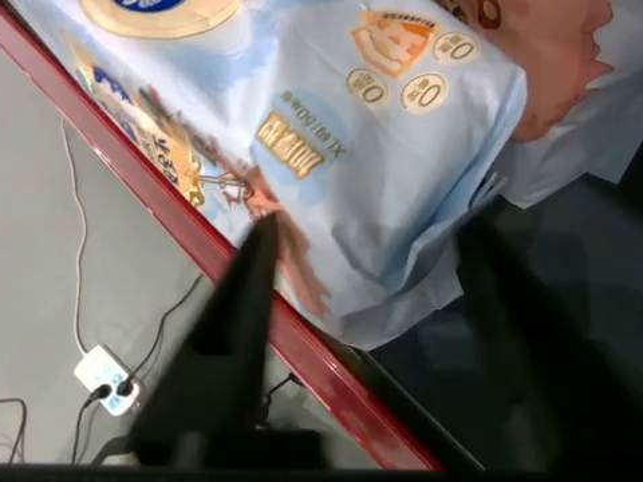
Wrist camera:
Query: What's the straight distance from point (295, 331) over to point (185, 129), in mm?
Result: 103 millimetres
Query: Work out how far point (51, 272) is from point (93, 375). Report lengths in mm.
Result: 327 millimetres
Query: Need to know how much deeper point (51, 272) is than point (209, 400). Report lengths in mm.
Result: 1186 millimetres
Query: Tell me the distance between the camera and point (185, 129). Report lengths in mm.
Result: 128 millimetres
Query: Of point (93, 375) and point (295, 331), which lies nearer to the camera?
Result: point (295, 331)
Query: Need depth of point (149, 348) from the camera. Report lengths in mm.
Result: 1153 millimetres
Query: Where along the depth axis is point (150, 81), counting from the camera, in mm?
Result: 122 millimetres
Query: Measure how far point (209, 400) and point (149, 348) are from each other. Report lengths in mm.
Result: 1189 millimetres
